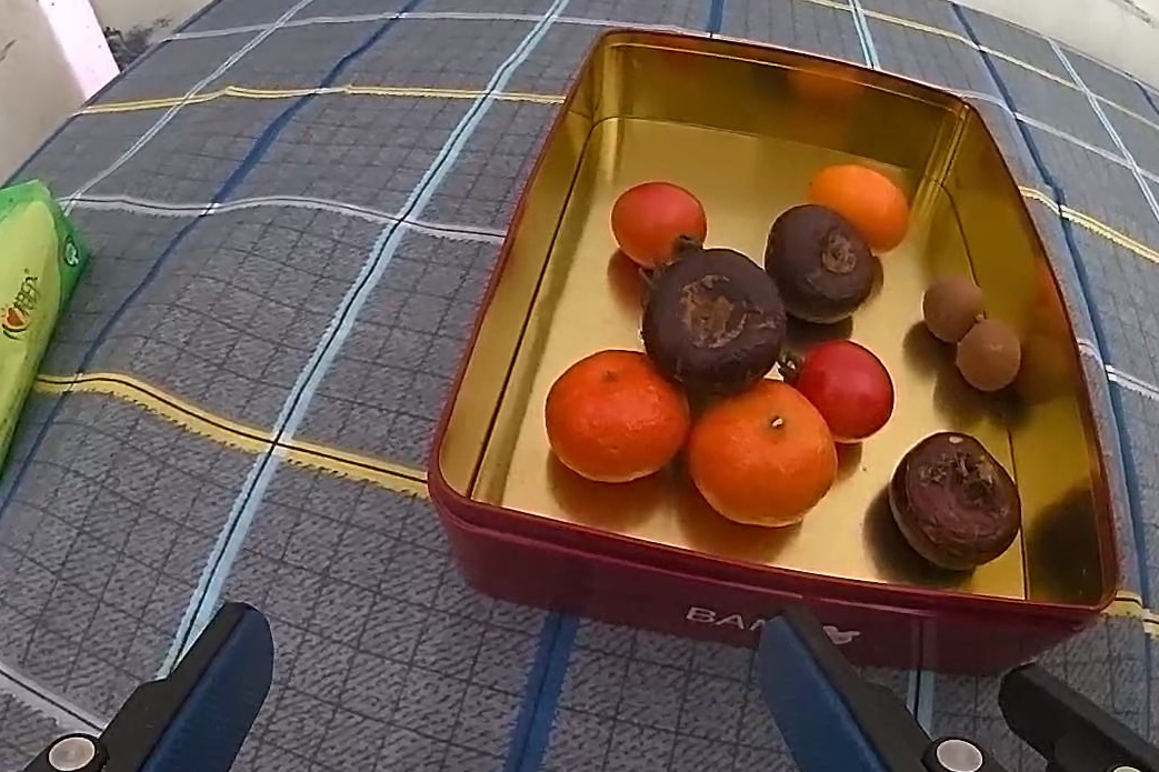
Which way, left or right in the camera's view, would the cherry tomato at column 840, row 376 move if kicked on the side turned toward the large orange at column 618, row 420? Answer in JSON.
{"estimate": "right"}

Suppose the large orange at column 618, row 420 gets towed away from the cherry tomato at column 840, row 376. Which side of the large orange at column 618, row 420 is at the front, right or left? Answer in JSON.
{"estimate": "left"}

